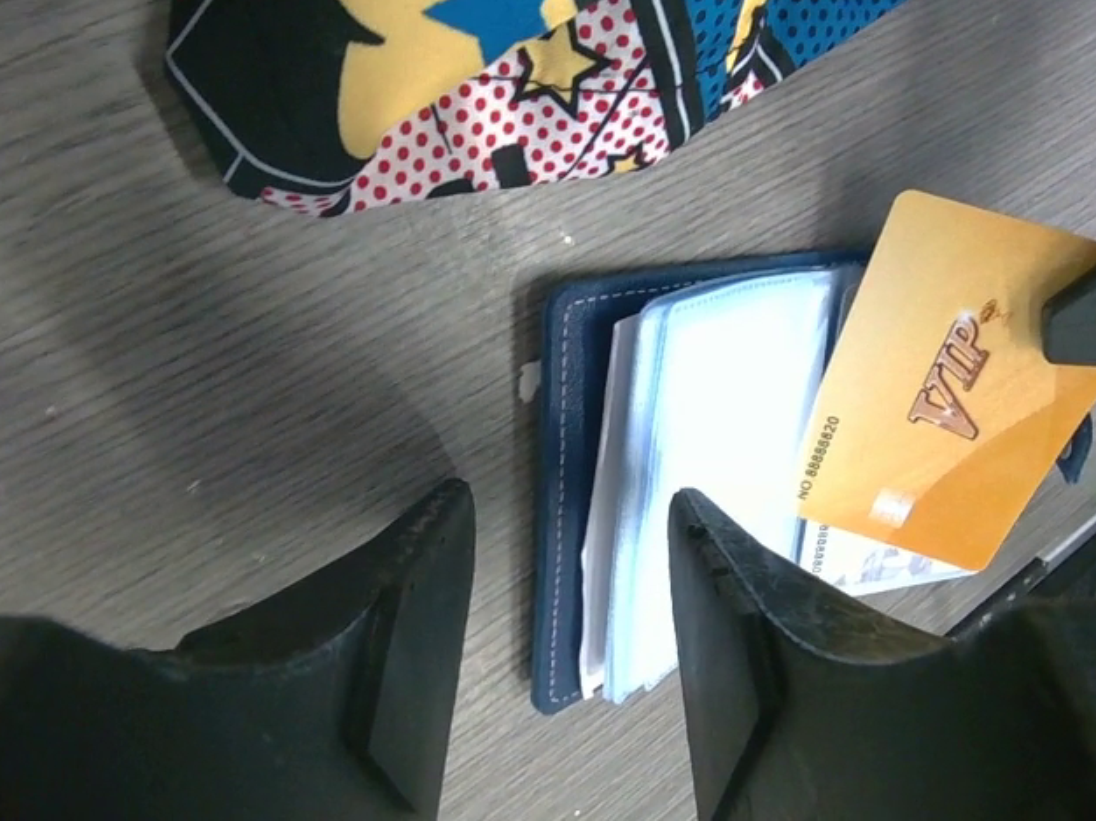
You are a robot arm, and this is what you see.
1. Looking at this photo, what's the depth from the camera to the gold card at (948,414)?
around 0.169 metres
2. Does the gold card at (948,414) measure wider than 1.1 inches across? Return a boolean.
true
